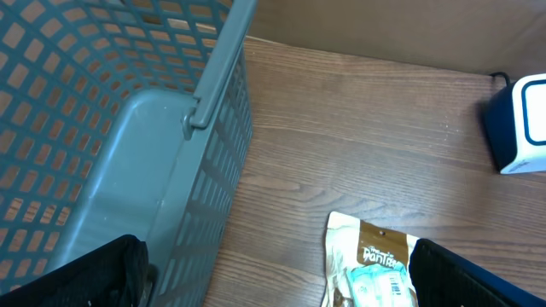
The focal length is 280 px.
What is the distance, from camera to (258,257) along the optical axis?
1.332ft

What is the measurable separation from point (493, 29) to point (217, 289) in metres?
0.540

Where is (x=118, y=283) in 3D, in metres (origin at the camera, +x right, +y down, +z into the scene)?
(-0.047, 0.039, 0.083)

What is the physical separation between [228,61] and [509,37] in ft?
1.431

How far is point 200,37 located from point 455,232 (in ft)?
1.403

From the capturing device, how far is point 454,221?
398mm

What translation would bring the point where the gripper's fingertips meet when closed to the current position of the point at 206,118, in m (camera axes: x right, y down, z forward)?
(-0.040, -0.056, 0.074)

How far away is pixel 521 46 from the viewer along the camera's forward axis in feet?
1.314

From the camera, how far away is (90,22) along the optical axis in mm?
338

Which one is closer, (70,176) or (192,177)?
(192,177)

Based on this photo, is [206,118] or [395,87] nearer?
[206,118]

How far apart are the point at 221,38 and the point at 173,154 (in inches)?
11.84

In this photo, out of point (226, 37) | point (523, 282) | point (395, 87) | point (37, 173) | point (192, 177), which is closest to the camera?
point (192, 177)

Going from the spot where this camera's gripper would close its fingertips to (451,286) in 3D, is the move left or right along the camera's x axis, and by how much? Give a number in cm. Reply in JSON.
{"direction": "right", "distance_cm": 5.0}

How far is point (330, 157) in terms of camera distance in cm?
44.5

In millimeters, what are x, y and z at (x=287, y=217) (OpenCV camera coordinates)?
(20, 96, 420)

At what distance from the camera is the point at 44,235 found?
1.189ft

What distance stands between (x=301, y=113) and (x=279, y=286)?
0.273 metres

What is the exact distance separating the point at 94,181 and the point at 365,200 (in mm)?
420

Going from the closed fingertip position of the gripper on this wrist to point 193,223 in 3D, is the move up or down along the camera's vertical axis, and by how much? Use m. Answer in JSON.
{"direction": "down", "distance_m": 0.024}

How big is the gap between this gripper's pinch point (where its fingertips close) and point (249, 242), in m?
0.335

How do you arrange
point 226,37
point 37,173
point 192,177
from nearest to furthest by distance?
1. point 192,177
2. point 226,37
3. point 37,173

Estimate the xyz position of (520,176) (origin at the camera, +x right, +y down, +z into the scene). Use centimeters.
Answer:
(36.8, 3.4, 40.9)

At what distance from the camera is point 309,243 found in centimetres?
40.6

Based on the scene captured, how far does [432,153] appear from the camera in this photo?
1.419 ft

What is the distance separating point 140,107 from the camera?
0.480 meters
